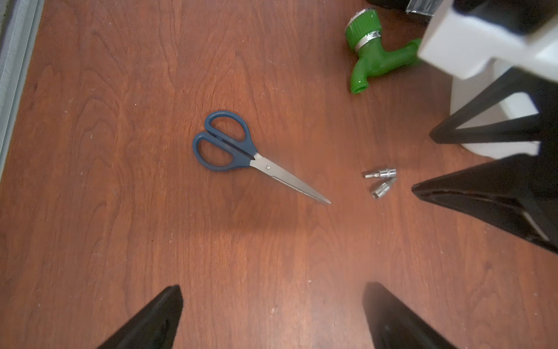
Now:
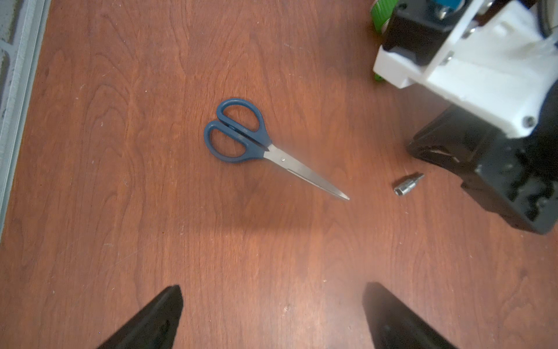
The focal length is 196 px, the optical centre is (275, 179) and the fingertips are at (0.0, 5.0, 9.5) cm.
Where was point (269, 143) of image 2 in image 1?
[255, 152]
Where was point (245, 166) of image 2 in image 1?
[232, 174]
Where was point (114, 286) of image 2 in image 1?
[102, 296]
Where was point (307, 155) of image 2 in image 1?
[290, 163]
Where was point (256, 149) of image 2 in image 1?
[243, 157]
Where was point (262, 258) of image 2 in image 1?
[250, 262]
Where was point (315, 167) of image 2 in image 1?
[298, 174]
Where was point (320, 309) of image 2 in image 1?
[306, 309]
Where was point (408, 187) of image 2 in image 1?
[383, 191]
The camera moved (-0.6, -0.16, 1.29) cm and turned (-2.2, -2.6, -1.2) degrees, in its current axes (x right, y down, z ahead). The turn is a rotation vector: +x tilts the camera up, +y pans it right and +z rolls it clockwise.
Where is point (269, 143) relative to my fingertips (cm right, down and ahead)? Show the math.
In image 1: (255, 152)
Lens distortion: small
Corrected for the turn = (255, 152) rotated by (2.2, 2.6, 1.2) degrees = (265, 144)
Disparity in x = 265 - 269 = -4 px, too small to triangulate
Depth by eye ≈ 21.1 cm
Right of the camera ≈ -0.6 cm
Down from the camera ≈ -3.6 cm
Offset = (right, down, depth) - fingertips = (-0.6, -3.6, 21.1) - (0.0, 5.0, 9.5) = (-0.6, -8.6, 11.6) cm
Between the fingers? no
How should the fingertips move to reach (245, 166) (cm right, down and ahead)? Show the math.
In image 1: (232, 174)
Lens distortion: small
Corrected for the turn = (232, 174) rotated by (2.2, 2.6, 1.2) degrees = (241, 166)
Disparity in x = 241 - 245 = -4 px, too small to triangulate
Depth by eye ≈ 21.4 cm
Right of the camera = (x - centre x) · depth / focal length = (245 - 275) · 21.4 / 196 = -3.3 cm
Down from the camera = (y - centre y) · depth / focal length = (166 - 179) · 21.4 / 196 = -1.4 cm
Offset = (right, down, depth) - fingertips = (-3.3, -1.4, 21.4) - (0.0, 5.0, 9.5) = (-3.3, -6.4, 11.9) cm
Between the fingers? no
